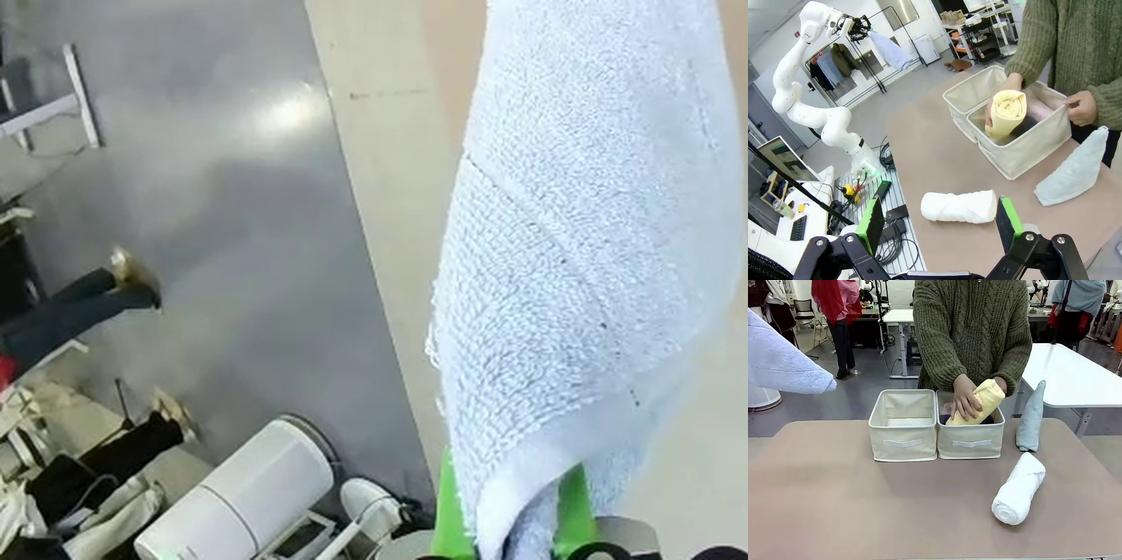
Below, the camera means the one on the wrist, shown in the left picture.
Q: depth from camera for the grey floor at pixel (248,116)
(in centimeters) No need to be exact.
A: The camera is 239 cm from the grey floor at pixel (248,116).
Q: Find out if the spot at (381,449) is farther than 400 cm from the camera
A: no
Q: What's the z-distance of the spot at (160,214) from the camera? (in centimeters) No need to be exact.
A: The camera is 308 cm from the spot at (160,214).
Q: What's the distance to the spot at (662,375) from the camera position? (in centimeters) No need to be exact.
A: 14 cm.
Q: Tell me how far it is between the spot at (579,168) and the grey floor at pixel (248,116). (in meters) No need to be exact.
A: It's about 2.35 m.
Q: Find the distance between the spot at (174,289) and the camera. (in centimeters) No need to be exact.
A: Roughly 333 cm from the viewpoint.
